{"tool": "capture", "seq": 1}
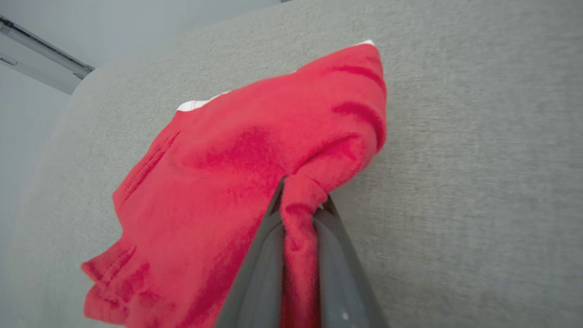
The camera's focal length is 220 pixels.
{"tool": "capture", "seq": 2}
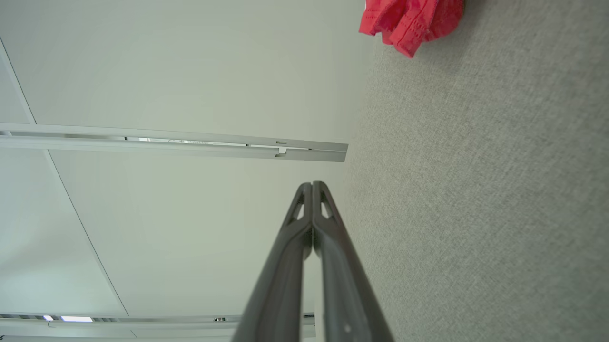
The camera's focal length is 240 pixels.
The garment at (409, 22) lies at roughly 15.1 cm from the camera.
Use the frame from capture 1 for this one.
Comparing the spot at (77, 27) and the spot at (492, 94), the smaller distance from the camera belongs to the spot at (492, 94).
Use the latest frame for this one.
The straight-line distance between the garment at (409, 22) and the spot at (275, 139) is 64.4 cm.
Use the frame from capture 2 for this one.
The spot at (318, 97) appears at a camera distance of 71.4 cm.
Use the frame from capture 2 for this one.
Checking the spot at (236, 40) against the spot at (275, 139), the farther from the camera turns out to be the spot at (275, 139).
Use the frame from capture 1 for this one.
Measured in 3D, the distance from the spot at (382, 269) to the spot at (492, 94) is 12.2 cm.
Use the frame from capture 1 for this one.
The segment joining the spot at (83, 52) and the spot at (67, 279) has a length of 105.3 cm.
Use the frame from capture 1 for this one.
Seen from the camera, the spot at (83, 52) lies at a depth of 87.4 cm.
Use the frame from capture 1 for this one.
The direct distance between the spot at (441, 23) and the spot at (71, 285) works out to 43.1 cm.
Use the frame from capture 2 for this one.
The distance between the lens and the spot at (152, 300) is 112.8 cm.
